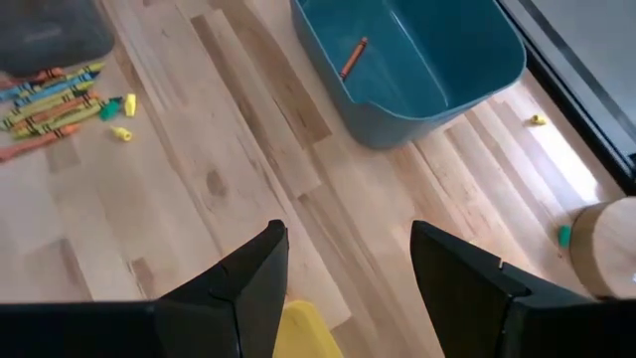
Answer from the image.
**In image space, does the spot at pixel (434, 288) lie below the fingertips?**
yes

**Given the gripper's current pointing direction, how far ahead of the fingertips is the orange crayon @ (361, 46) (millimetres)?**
382 millimetres

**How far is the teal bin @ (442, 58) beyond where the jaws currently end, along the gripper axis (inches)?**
14.4 inches

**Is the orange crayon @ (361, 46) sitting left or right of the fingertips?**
right

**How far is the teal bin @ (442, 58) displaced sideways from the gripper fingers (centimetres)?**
right by 14.9 centimetres

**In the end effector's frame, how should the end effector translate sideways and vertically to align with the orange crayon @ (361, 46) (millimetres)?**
right by 40 millimetres and up by 72 millimetres

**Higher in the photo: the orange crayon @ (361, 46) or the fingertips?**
the orange crayon @ (361, 46)

